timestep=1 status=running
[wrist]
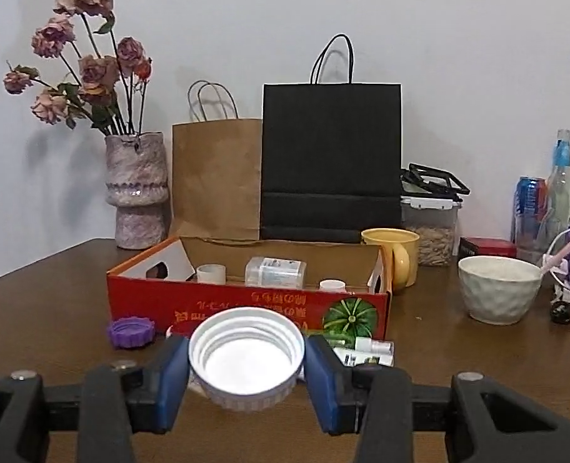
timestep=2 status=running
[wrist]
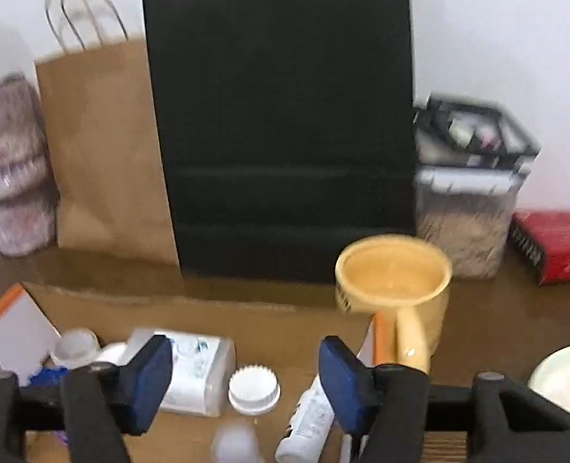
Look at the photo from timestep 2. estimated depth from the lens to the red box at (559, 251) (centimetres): 43.6
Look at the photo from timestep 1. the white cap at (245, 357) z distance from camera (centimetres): 13.3
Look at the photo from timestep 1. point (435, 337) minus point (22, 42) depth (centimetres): -49.1
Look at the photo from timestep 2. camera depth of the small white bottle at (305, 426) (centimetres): 29.8
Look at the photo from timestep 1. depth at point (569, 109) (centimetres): 81.1
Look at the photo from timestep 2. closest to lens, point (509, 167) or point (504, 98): point (509, 167)
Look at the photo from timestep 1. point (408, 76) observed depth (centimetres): 87.3
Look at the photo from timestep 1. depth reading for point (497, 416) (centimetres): 8.1
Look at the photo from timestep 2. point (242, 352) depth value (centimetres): 37.4
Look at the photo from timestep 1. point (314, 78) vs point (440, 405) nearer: point (440, 405)
